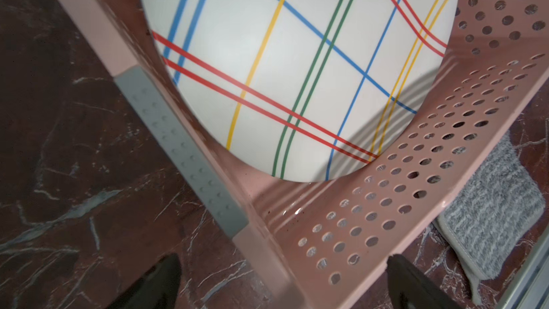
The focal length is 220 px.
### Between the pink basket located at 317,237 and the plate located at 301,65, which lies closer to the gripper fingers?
pink basket

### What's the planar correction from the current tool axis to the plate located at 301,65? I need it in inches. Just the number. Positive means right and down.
(0.5, -2.3)

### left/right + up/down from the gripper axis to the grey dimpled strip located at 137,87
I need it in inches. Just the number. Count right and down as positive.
(-2.4, -2.5)

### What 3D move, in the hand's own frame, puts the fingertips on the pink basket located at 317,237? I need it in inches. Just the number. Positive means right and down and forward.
(1.0, 2.0, 2.2)

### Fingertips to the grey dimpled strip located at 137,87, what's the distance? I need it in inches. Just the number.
3.6

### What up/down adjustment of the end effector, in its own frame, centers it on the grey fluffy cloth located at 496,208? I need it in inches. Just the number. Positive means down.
3.2

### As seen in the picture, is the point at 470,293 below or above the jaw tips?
below

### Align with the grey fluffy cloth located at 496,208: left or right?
right

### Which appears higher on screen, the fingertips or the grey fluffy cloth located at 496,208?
the grey fluffy cloth located at 496,208

